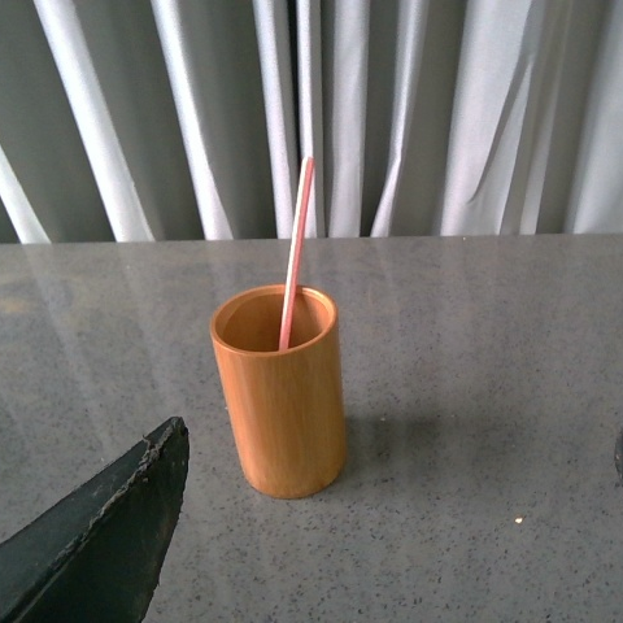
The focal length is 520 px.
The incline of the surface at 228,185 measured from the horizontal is 89°.
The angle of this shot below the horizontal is 33°.
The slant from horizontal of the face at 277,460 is 89°.
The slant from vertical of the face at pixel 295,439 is 1°.
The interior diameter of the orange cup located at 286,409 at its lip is 0.075 meters.
